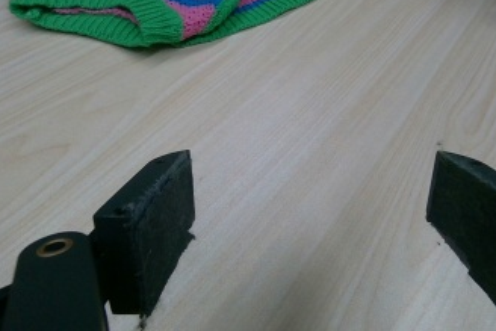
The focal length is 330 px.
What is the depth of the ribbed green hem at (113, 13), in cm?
21.8
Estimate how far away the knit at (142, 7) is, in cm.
22.1
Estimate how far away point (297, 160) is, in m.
0.173
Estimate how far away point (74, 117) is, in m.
0.177
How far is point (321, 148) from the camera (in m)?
0.179
